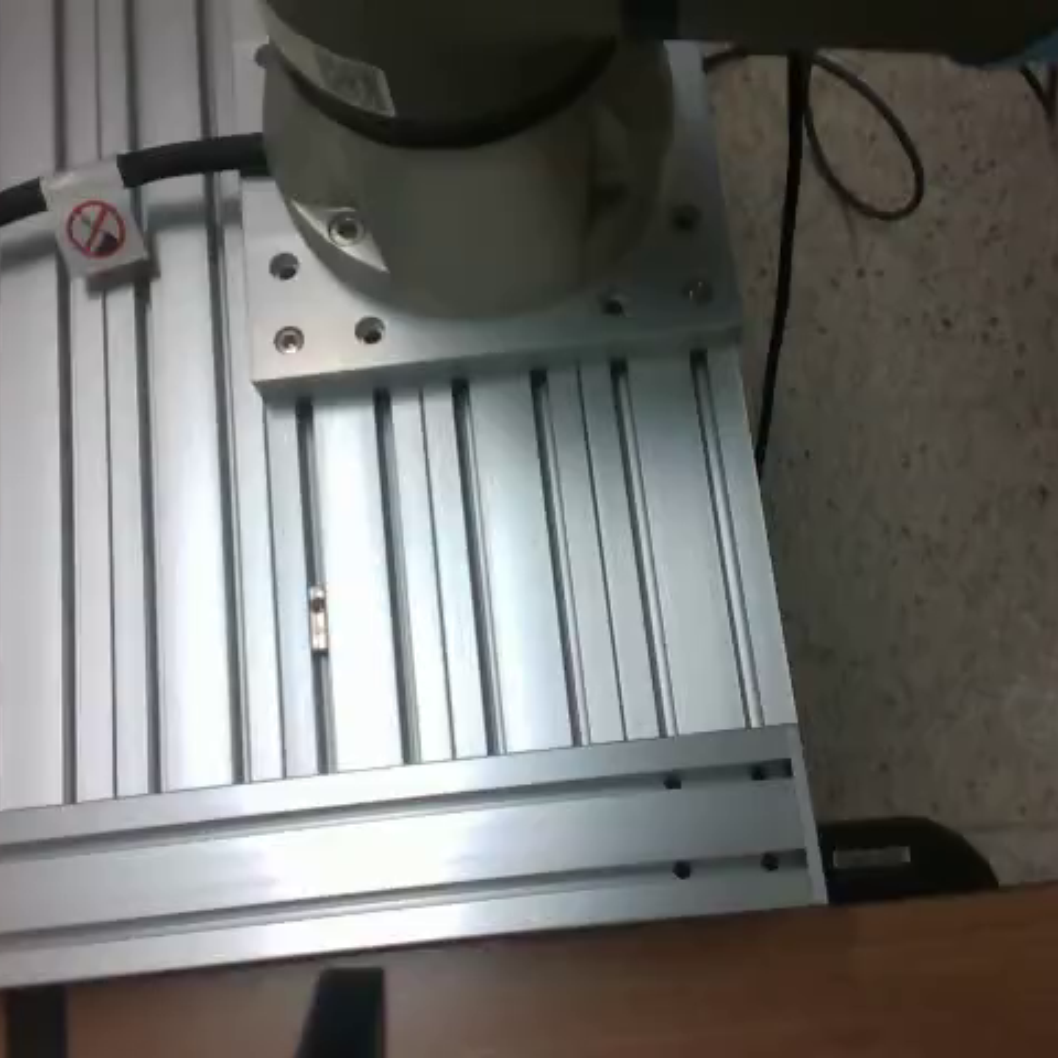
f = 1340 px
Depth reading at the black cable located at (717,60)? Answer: 1416 millimeters
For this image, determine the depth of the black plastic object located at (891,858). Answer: 796 millimeters
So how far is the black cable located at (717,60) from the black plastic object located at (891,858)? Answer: 924 millimeters
